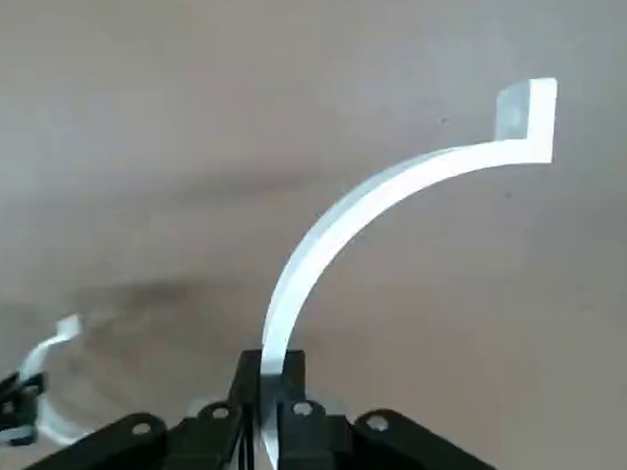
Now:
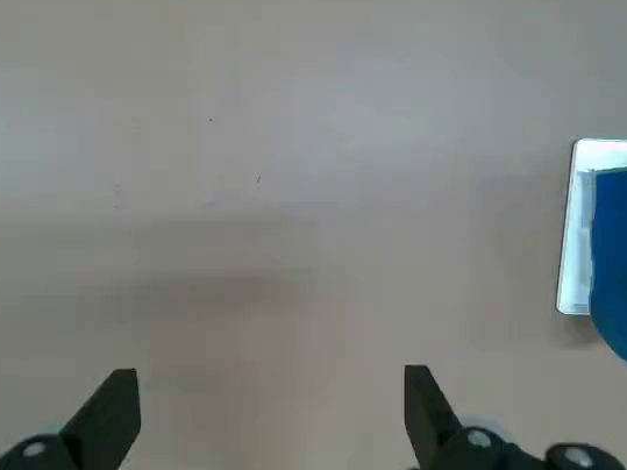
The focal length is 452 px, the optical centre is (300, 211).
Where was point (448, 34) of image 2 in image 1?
out of view
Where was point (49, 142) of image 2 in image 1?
[235, 170]
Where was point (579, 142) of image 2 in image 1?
out of view
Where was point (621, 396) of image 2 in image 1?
out of view
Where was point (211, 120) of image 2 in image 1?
[447, 122]
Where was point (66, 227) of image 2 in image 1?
[263, 275]
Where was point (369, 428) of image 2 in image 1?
out of view
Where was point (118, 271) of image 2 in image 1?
[330, 325]
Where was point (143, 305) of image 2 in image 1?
[364, 364]
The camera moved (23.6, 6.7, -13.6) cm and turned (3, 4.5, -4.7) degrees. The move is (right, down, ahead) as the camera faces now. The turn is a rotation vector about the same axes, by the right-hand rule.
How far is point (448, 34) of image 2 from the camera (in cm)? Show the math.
Match in image 1: out of view, so can't triangulate
Depth ≈ 58.4 cm
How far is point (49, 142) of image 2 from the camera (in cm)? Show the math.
Match in image 1: (235, 170)
Lens distortion: small
Corrected for the turn = (235, 170) rotated by (-3, -4.5, 4.7) degrees = (201, 187)
Disparity in x = 201 - 49 = 152 px
Pixels from centre = 201 - 300 = -99 px
Depth = (focal length · move right - pixels from centre · move ahead) / disparity = (452 · 23.6 - (-99) · (-13.6)) / 152 = (10667.2 - 1346.4) / 152 = 9320.8 / 152 = 61.3 cm
